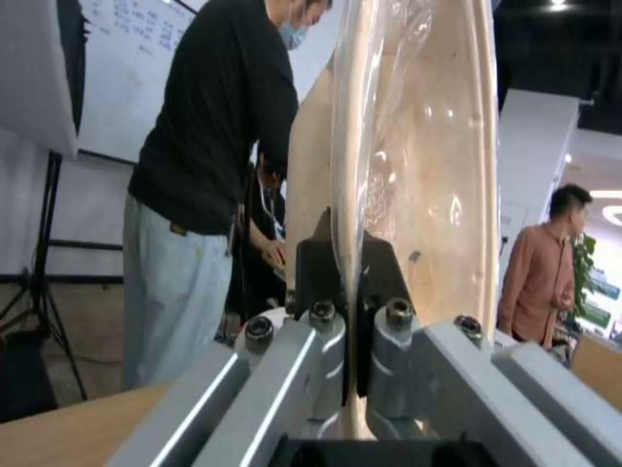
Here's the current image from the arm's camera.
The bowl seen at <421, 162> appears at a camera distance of 18.3 centimeters.
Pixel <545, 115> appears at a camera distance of 501.0 centimeters.
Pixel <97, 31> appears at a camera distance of 203.7 centimeters.
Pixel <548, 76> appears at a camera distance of 486.0 centimeters.
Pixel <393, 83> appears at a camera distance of 16.8 centimeters.
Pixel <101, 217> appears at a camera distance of 250.4 centimeters.
